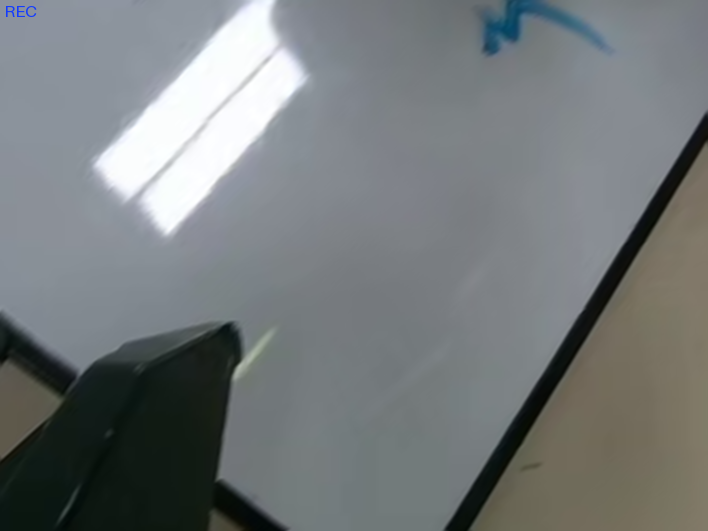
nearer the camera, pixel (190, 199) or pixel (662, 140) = pixel (190, 199)
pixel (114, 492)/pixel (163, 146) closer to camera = pixel (114, 492)
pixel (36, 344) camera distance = 0.160m
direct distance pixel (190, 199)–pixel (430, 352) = 0.060m
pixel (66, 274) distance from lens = 0.165m
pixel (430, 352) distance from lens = 0.184m
